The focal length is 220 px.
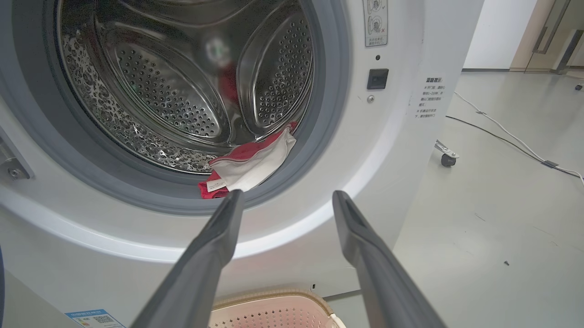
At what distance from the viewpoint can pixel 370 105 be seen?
10.52 inches

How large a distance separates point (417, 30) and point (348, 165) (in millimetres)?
170

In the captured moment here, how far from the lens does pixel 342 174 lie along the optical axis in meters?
0.319

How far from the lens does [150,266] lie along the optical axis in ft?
1.064

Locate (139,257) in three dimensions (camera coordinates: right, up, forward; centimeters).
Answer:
(-21.5, -11.7, 31.2)

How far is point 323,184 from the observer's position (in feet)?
1.065

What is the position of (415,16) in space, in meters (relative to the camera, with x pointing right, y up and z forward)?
(0.122, 0.156, 0.213)

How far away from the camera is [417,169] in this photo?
304 mm

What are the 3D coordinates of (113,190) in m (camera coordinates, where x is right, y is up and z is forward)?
(-0.222, -0.020, 0.275)

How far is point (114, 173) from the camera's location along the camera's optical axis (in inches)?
10.65

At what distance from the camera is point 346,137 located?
0.940ft

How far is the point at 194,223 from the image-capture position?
319mm

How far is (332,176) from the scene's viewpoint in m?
0.319
